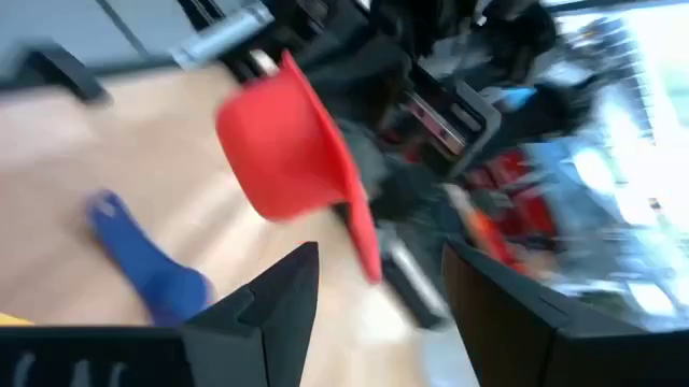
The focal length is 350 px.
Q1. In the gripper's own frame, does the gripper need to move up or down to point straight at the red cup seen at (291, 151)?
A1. up

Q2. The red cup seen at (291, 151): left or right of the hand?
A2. left

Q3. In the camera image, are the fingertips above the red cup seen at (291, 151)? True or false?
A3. false

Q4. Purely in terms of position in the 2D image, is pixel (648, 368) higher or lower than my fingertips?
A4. lower

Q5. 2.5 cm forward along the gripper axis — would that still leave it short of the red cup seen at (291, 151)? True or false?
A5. true

